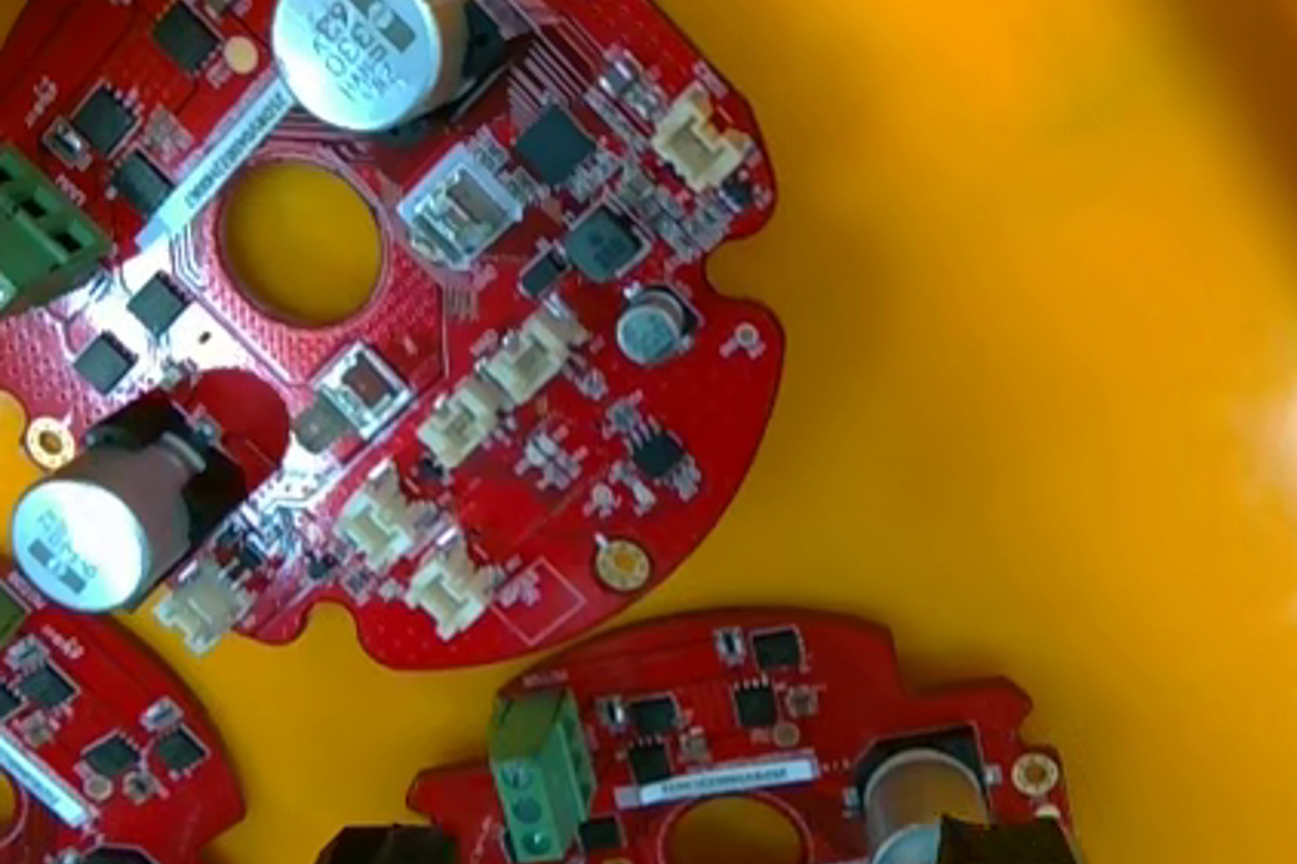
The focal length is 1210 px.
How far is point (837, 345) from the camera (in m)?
0.141
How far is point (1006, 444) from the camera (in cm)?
14.6
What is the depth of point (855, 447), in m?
0.147
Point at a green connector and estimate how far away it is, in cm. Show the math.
Position in the image: (539, 760)
Edges: (526, 695), (560, 857)
Size in the image = √((560 − 526)² + (857 − 695)²) = 166 px
Actual size ≈ 2.0 cm
Distance from the camera = focal length × actual size / size in the image = 1210 × 2.0 / 166 = 14.6 cm
